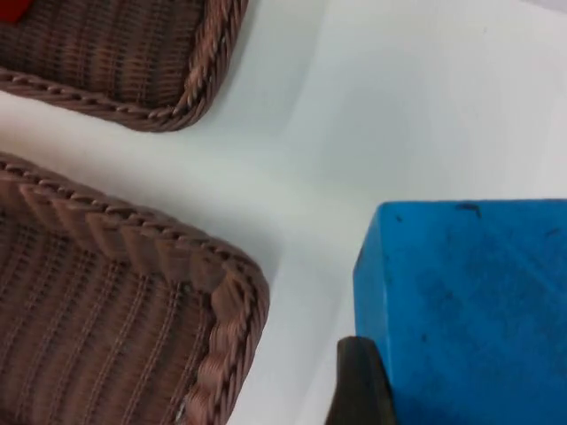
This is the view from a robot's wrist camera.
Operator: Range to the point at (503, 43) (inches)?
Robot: 16.9in.
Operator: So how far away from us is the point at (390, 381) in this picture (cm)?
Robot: 9.6cm.
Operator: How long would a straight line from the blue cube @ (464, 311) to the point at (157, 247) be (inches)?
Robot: 10.3in.
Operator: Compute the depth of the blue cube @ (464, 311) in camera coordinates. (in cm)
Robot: 9.9cm.
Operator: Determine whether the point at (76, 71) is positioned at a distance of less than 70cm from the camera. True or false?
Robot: True.
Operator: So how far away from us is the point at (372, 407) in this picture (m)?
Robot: 0.085m.
